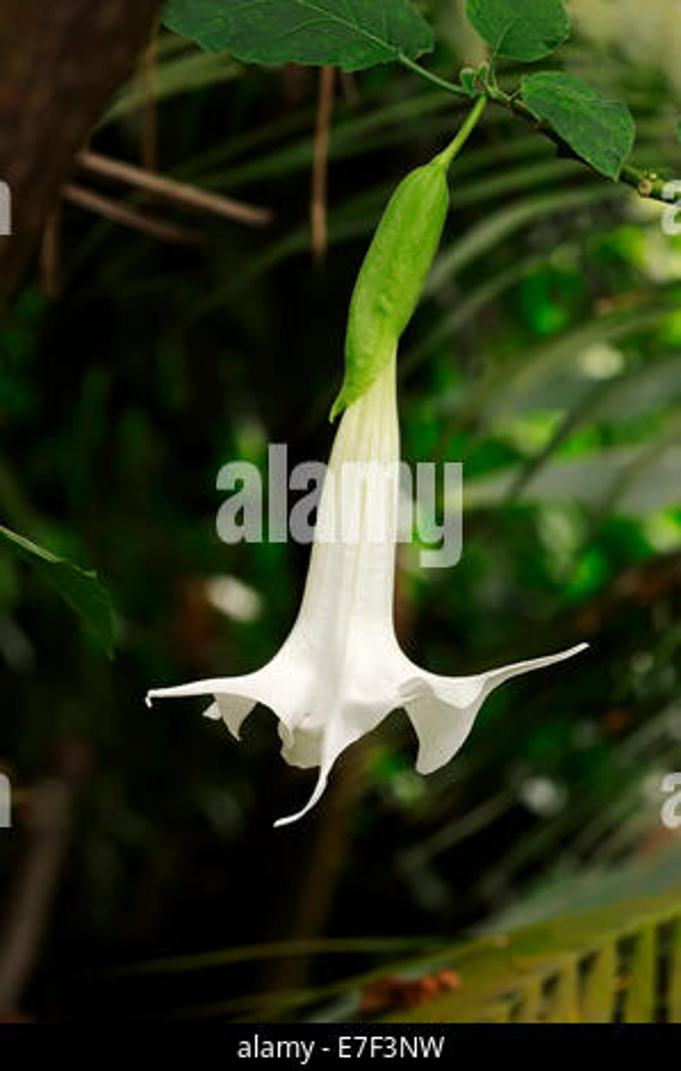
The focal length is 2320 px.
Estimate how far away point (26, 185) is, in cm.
99.8
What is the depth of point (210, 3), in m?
0.848
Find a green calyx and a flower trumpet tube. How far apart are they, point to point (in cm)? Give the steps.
Green calyx: pixel (392, 276), depth ≈ 87.5 cm
Flower trumpet tube: pixel (354, 623), depth ≈ 89.8 cm
Gap across the image ≈ 13.2 cm
Depth gap = 89.8 − 87.5 = 2.3 cm
Total distance = √(gap across the image² + depth gap²) = √(13.2² + 2.3²) = 13.4 cm
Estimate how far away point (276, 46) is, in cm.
84.3
